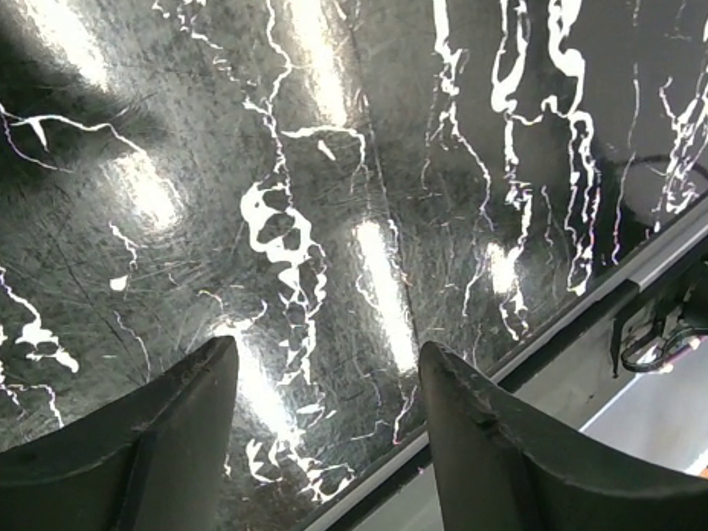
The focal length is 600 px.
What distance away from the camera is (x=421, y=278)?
299 mm

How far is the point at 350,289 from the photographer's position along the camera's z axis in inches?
10.70

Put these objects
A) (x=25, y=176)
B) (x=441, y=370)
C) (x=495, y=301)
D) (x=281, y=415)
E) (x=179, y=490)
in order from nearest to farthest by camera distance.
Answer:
1. (x=179, y=490)
2. (x=441, y=370)
3. (x=25, y=176)
4. (x=281, y=415)
5. (x=495, y=301)

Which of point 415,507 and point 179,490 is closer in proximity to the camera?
point 179,490

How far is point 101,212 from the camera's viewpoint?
0.614 ft

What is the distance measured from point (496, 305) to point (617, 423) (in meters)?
0.297

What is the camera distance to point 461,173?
0.283 m

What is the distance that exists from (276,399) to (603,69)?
237mm

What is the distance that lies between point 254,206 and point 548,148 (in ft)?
0.568

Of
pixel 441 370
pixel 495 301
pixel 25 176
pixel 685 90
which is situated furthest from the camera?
pixel 685 90

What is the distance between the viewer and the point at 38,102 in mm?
163

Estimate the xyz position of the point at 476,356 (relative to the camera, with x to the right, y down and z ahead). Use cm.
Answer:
(7.5, 5.6, 36.6)

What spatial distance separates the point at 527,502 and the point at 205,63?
0.163m

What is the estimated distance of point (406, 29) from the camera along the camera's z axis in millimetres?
228

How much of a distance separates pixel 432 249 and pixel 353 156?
7.6 cm

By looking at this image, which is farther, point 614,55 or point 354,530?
point 354,530

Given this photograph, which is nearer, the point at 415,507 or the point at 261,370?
the point at 261,370

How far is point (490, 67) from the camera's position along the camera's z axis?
26.4 centimetres

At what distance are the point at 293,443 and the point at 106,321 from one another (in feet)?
0.420

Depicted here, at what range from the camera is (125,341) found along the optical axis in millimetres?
213

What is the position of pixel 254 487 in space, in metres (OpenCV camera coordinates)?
(-0.050, 0.111, 0.293)

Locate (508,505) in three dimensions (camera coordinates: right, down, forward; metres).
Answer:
(0.021, 0.032, 0.079)

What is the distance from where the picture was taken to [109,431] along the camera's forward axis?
0.082m
